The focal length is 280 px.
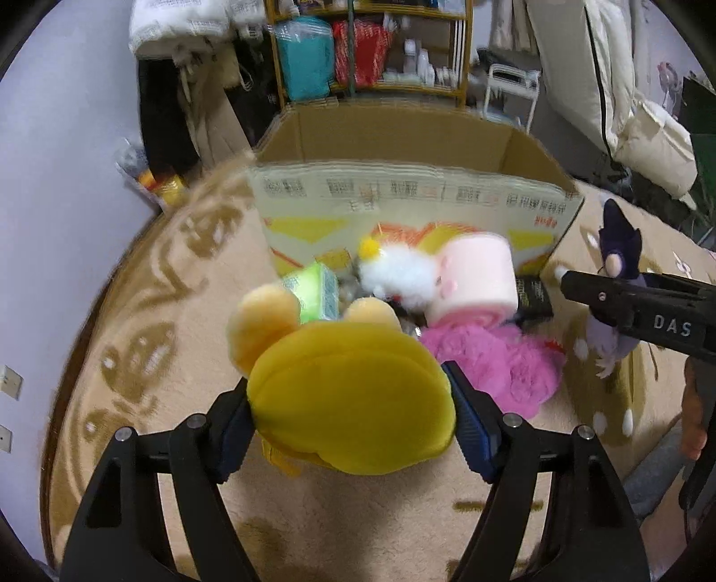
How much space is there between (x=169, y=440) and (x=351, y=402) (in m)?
0.058

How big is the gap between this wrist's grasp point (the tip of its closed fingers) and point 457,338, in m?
0.080

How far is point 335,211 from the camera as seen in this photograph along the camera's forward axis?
179mm

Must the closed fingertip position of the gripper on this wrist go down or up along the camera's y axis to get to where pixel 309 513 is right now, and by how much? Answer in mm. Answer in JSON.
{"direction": "down", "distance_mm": 110}

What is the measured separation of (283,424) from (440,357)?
0.124 m

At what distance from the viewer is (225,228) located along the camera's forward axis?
30.9 centimetres

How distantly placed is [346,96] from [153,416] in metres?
1.077

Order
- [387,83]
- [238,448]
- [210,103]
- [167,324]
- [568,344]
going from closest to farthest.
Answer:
[238,448]
[568,344]
[167,324]
[210,103]
[387,83]

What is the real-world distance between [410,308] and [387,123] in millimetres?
196

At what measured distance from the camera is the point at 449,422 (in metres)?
0.083

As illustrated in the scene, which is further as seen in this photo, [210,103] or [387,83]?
[387,83]

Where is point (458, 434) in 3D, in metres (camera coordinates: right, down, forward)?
(0.037, 0.050, 0.083)

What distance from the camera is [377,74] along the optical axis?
767mm

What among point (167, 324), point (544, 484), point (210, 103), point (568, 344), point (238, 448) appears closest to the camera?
point (238, 448)

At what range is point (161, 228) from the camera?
35.9 cm

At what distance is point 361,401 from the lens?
0.262ft

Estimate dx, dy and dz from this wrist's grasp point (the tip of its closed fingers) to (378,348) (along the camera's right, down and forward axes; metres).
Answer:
(0.007, -0.018, -0.051)

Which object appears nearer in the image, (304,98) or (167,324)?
(167,324)

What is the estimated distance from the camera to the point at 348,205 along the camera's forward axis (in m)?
0.175

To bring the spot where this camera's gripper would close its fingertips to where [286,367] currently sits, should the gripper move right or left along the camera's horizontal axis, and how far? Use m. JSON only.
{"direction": "left", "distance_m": 0.021}

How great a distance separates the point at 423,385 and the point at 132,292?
351 millimetres

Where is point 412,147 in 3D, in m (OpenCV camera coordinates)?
(0.065, -0.160, 0.270)

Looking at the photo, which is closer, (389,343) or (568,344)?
(389,343)

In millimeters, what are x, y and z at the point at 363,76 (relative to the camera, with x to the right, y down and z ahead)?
(31, -764, 759)

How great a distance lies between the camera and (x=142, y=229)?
2.991 ft

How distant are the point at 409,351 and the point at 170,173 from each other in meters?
1.070

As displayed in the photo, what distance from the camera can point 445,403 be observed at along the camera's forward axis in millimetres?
82
